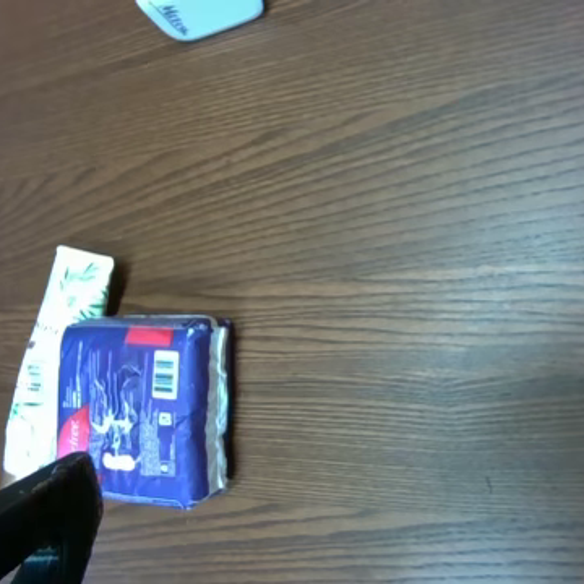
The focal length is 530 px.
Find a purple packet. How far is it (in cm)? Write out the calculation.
Position in the image: (145, 364)
Edges: (140, 502), (146, 317)
Apparent size = √((146 − 140)² + (502 − 317)²) = 185 px
Real size ≈ 13.1 cm
Distance from the camera = focal length × real size / apparent size = 530 × 13.1 / 185 = 37.5 cm
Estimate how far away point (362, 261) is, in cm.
38.1
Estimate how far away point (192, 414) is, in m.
0.37
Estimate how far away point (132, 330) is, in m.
0.38
